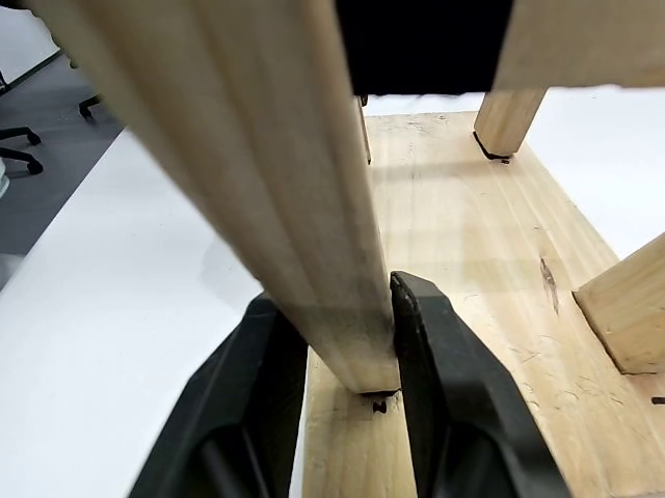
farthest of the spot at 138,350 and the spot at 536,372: the spot at 138,350
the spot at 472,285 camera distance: 14.0 centimeters
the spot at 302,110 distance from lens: 3.7 centimeters
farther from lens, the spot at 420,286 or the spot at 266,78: the spot at 420,286
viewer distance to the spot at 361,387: 10.2 centimeters
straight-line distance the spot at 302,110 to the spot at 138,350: 16.2 centimeters
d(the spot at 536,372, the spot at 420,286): 6.9 centimeters
